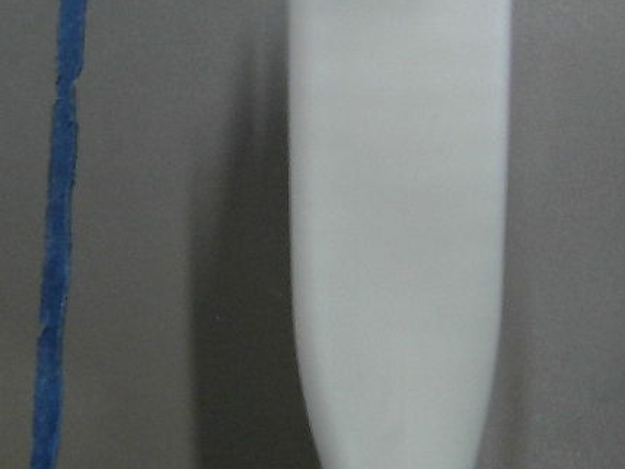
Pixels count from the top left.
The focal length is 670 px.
distance camera the spot at pixel (85, 146)
In centimetres, please. Spell it out.
twenty-four centimetres
distance camera the spot at pixel (193, 191)
In centimetres, please. Spell it out.
twenty-four centimetres
distance camera the spot at pixel (143, 270)
In centimetres, please. Spell it out.
twenty-four centimetres
distance camera the spot at pixel (0, 351)
In centimetres, please. Spell it out.
twenty-four centimetres
